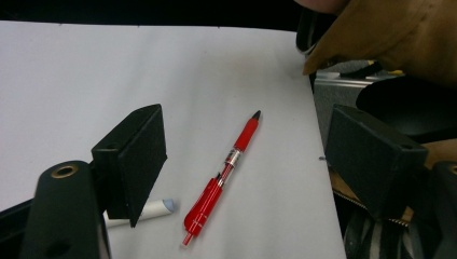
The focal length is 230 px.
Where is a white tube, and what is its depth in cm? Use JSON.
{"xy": [158, 207], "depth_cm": 19.0}
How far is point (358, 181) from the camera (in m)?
0.088
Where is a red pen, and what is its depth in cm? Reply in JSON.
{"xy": [197, 216], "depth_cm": 18.9}
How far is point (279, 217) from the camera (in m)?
0.195
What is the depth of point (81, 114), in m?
0.261
